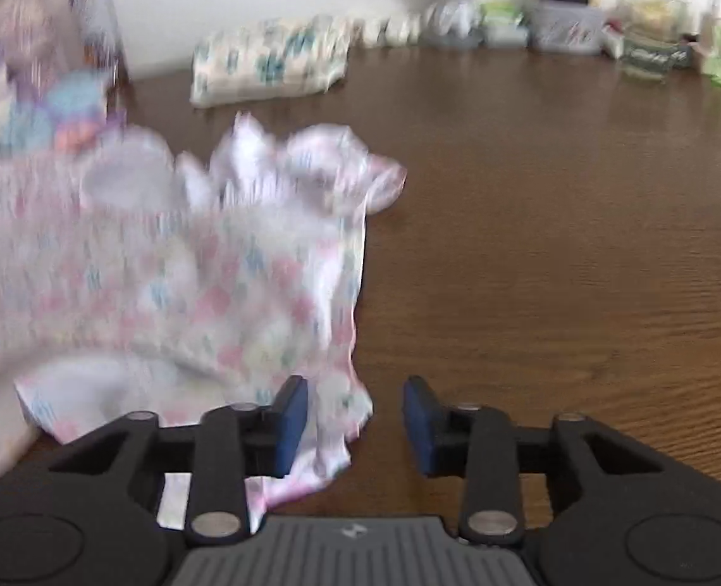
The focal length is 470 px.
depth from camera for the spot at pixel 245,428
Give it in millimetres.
Approx. 96 mm
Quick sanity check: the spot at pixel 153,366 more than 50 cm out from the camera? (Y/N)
N
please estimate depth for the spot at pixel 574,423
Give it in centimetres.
Approx. 8.7 cm
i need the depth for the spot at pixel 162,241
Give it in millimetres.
Approx. 279 mm
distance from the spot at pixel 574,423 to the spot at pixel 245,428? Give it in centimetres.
Approx. 6.9 cm
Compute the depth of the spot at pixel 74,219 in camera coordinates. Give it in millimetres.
Approx. 318 mm
